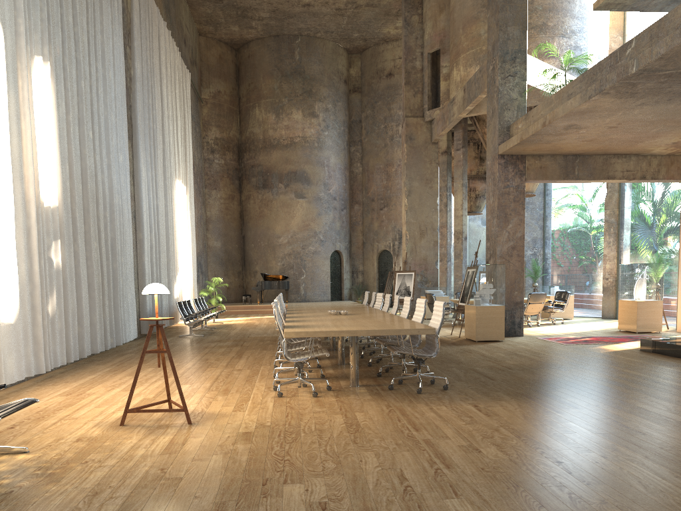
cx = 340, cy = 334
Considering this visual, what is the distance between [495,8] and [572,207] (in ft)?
83.5

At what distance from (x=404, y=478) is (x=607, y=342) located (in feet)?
29.1

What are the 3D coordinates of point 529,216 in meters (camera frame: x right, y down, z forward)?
(6.15, -3.84, 19.01)

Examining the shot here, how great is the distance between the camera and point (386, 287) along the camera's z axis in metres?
19.5

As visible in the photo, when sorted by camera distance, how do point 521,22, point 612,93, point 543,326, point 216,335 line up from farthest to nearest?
point 543,326
point 216,335
point 521,22
point 612,93

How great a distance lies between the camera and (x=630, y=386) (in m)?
6.80

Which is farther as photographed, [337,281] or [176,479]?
[337,281]

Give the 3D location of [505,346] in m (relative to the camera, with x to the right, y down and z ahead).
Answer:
(3.08, 0.22, 10.94)

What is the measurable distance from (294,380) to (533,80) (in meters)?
10.7

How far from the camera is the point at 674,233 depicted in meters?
33.5

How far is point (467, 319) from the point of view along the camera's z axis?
39.8 feet

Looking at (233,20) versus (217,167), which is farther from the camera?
(217,167)

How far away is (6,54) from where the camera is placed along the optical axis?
7.21 m

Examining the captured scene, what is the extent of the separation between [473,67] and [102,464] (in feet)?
49.5

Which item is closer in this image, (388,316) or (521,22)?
(388,316)

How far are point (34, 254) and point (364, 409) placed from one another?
508 cm

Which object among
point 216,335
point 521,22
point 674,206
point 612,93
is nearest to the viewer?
point 612,93

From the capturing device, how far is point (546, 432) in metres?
4.83

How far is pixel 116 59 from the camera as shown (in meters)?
11.8

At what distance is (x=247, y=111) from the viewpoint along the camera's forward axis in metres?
25.7

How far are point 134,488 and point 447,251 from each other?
17.8 meters

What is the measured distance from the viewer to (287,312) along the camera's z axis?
976 cm

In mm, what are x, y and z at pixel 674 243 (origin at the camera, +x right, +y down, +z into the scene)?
(20016, -5431, 35005)
